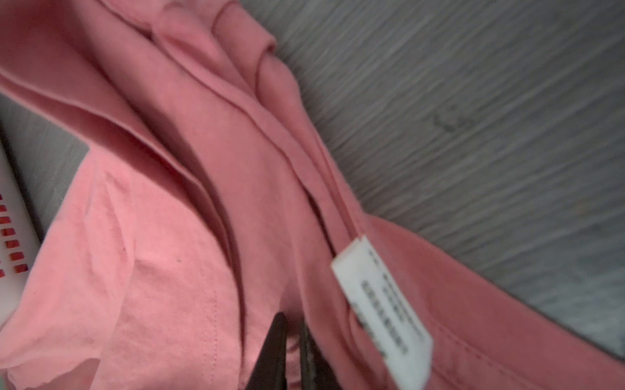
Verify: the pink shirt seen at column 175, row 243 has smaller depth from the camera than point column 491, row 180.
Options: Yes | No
No

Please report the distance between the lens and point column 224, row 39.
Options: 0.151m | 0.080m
0.080m

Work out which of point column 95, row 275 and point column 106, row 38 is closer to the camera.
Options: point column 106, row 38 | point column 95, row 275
point column 106, row 38

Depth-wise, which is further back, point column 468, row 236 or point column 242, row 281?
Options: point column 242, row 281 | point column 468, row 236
point column 242, row 281

